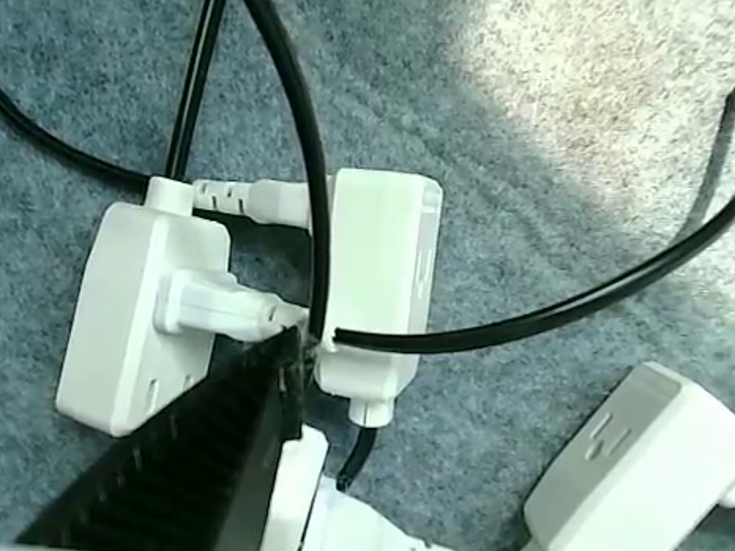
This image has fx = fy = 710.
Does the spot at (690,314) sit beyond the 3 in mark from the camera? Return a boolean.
true
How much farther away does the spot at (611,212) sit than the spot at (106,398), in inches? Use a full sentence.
The difference in camera distance, the spot at (611,212) minus the spot at (106,398), is 0.9 in.
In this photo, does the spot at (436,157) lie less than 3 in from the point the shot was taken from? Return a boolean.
false
